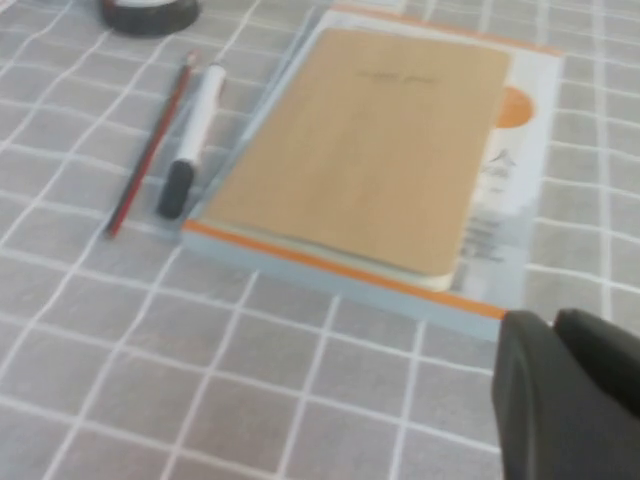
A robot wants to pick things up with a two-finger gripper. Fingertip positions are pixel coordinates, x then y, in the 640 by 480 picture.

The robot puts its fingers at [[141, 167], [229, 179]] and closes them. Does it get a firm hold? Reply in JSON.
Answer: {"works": false, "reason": "blocked"}

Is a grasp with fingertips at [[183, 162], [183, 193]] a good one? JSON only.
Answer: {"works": false, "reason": "too_narrow"}

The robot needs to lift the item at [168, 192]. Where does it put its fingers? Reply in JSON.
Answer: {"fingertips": [[159, 178], [204, 184]]}

